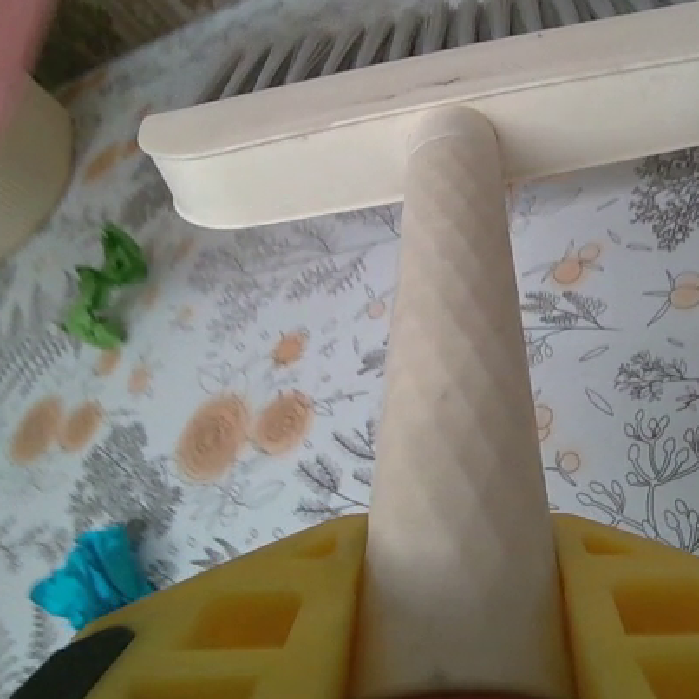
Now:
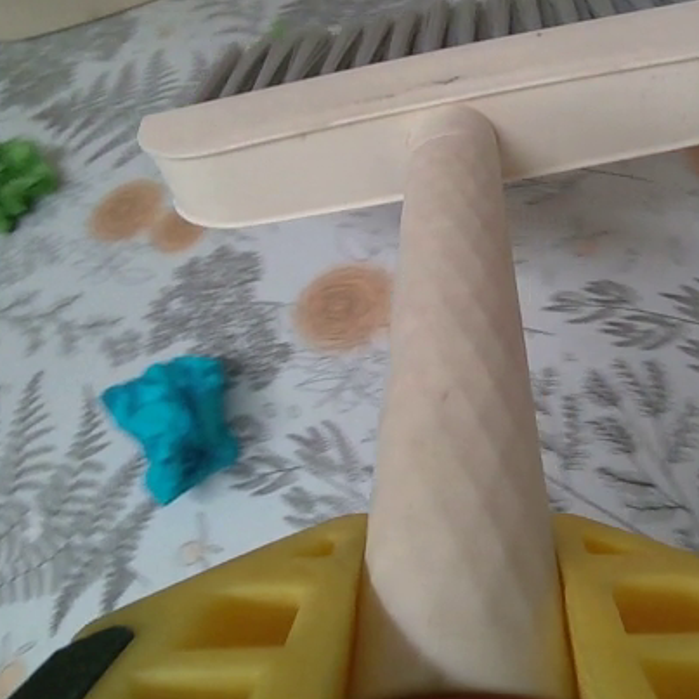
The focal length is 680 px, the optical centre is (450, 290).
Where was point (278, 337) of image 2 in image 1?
[168, 485]
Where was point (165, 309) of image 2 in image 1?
[80, 499]
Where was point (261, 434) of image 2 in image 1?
[170, 571]
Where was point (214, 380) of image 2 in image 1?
[114, 543]
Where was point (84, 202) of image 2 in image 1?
[2, 437]
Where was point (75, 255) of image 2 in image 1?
[4, 485]
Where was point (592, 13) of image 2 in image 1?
moved
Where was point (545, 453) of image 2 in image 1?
hidden
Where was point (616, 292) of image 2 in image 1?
hidden
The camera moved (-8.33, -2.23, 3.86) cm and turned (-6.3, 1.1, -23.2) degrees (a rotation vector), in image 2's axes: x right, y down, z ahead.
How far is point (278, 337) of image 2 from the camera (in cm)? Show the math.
In image 1: (168, 485)
Lens distortion: small
With the camera's turn undone = (168, 485) rotated by (6.3, -1.1, 23.2) degrees = (118, 282)
Parallax in x = 118 - 278 = -160 px
Pixels from centre = 118 - 450 = -332 px
Depth = (focal length × move right - pixels from centre × move ahead) / parallax = (680 × (-8.33) - (-332) × 3.86) / (-160) = (-5664.4 - (-1281.52)) / (-160) = -4382.88 / (-160) = 27.4 cm
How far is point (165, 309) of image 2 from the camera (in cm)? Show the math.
In image 1: (80, 499)
Lens distortion: small
With the camera's turn undone = (80, 499) rotated by (6.3, -1.1, 23.2) degrees = (31, 261)
Parallax in x = 31 - 165 = -134 px
Pixels from centre = 31 - 450 = -419 px
Depth = (focal length × move right - pixels from centre × move ahead) / parallax = (680 × (-8.33) - (-419) × 3.86) / (-134) = (-5664.4 - (-1617.34)) / (-134) = -4047.06 / (-134) = 30.2 cm
